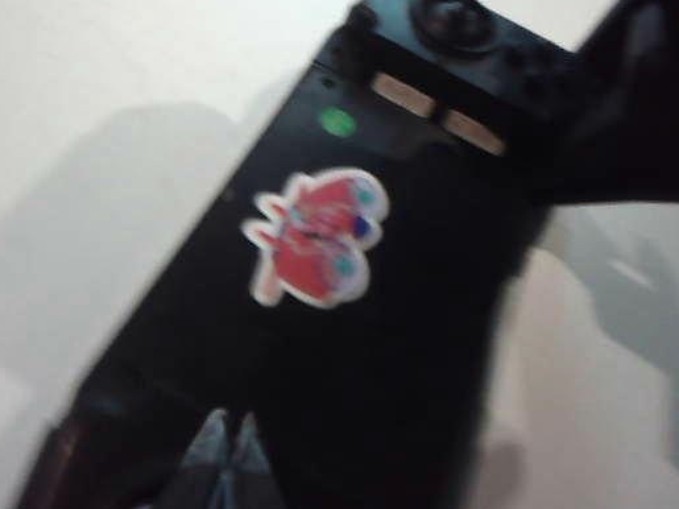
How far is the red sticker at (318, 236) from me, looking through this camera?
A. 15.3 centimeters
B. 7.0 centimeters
A
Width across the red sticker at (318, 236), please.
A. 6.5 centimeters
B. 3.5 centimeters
B
